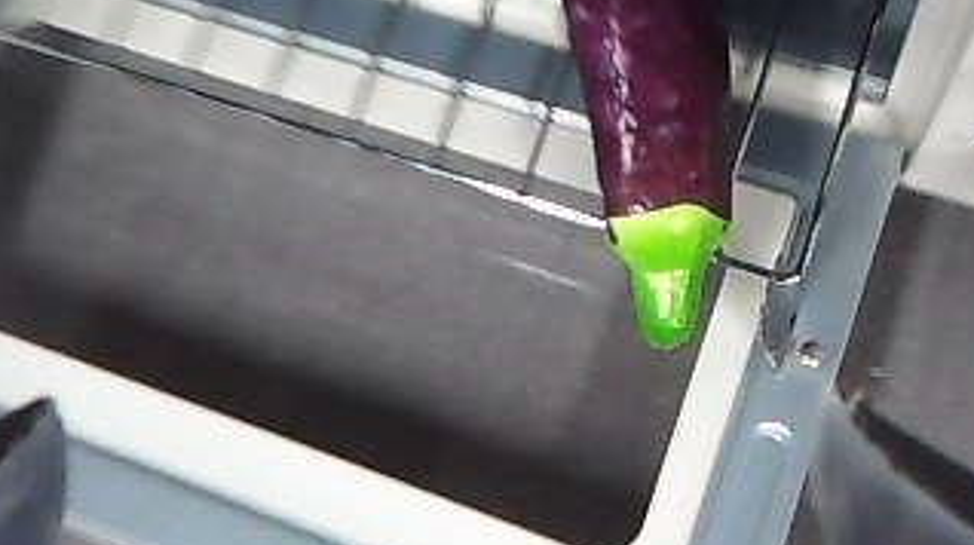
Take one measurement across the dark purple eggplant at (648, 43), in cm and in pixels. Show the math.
Actual span: about 3.2 cm
Endpoints: (578, 61), (723, 24)
Span in the image = sqrt((723 - 578)^2 + (61 - 24)^2) = 150 px
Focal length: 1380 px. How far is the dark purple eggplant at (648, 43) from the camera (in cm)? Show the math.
Depth = focal length * actual span / span in the image = 1380 * 3.2 / 150 = 29.4 cm
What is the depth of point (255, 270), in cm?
41.7
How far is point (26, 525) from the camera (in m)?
0.116
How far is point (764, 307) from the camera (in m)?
0.347
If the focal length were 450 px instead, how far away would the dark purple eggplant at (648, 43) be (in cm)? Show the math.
Depth = focal length * actual span / span in the image = 450 * 3.2 / 150 = 9.6 cm
